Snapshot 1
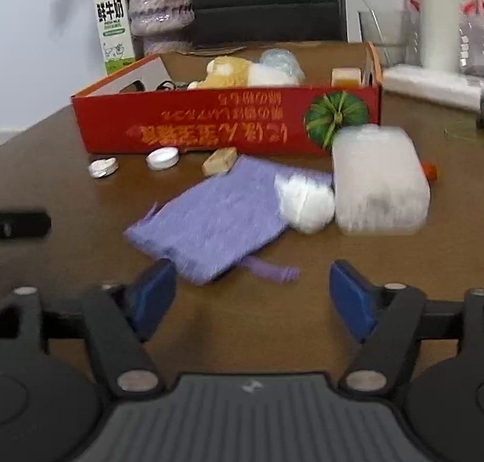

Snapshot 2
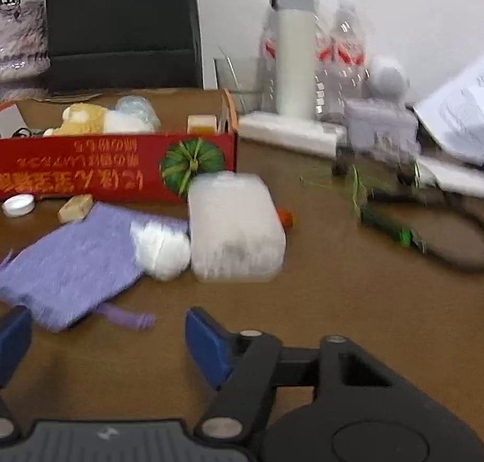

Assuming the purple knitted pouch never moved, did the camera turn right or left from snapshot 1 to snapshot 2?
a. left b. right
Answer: b. right
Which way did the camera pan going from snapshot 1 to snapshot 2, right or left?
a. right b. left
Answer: a. right
